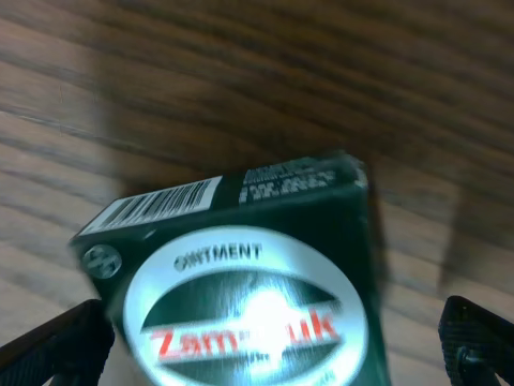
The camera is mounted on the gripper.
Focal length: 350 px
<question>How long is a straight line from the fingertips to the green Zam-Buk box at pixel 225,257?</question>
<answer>roughly 31 millimeters</answer>
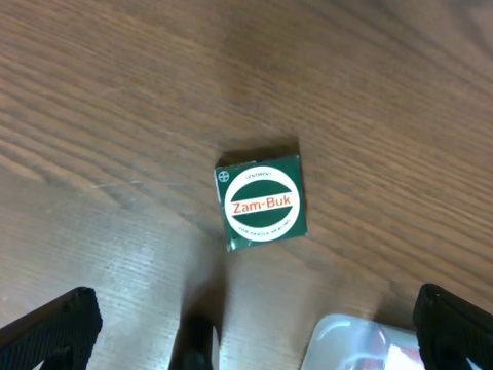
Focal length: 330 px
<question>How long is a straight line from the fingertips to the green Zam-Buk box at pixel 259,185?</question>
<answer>roughly 157 millimeters</answer>
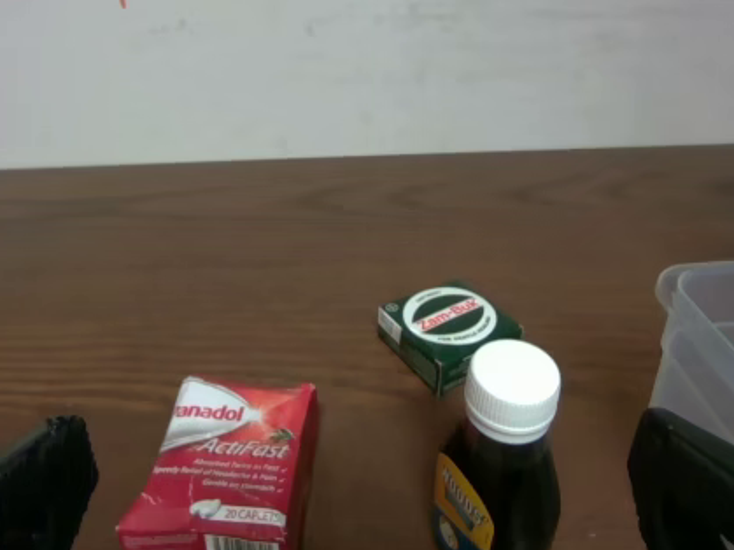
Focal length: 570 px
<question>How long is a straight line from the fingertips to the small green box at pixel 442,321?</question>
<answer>roughly 255 millimeters</answer>
